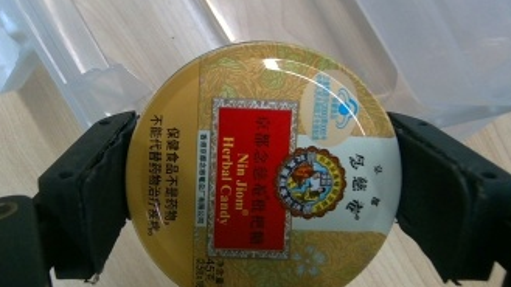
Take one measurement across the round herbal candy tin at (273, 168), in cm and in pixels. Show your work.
Real size ~ 6.5 cm
Opposite edges: (128, 168), (399, 168)
Apparent size = 399 - 128 = 271 px
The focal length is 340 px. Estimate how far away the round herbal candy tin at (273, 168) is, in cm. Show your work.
Distance = focal length * real size / apparent size = 340 * 6.5 / 271 = 8.2 cm
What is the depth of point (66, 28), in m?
0.228
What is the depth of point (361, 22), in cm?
24.4
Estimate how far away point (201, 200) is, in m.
0.080
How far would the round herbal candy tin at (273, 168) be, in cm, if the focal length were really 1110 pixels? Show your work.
Distance = focal length * real size / apparent size = 1110 * 6.5 / 271 = 26.6 cm
